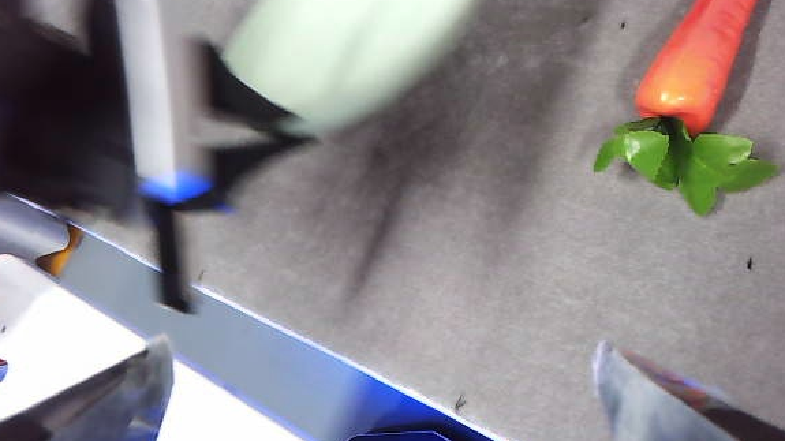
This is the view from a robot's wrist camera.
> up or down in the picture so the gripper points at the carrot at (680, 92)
up
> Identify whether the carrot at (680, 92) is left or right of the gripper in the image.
right
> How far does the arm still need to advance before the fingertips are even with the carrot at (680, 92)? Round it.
approximately 8 inches
